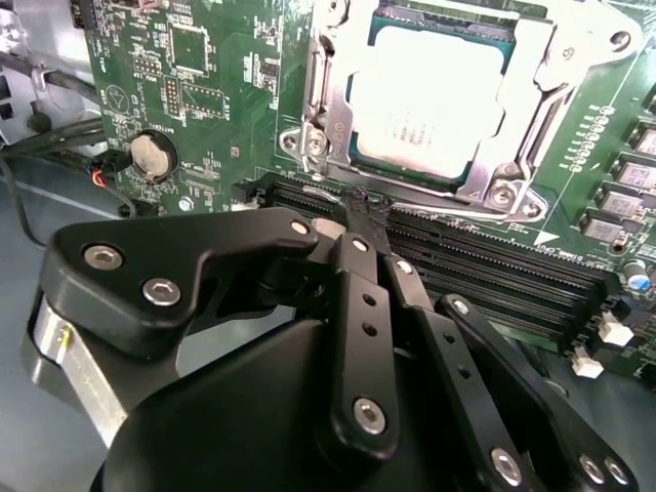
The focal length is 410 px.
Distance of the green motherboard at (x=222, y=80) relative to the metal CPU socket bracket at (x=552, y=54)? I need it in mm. It comes to 114 millimetres.
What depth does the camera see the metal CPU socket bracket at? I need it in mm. 114 millimetres, roughly.
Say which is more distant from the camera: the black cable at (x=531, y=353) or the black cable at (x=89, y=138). That would be the black cable at (x=89, y=138).
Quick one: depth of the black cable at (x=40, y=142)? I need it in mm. 217 millimetres.
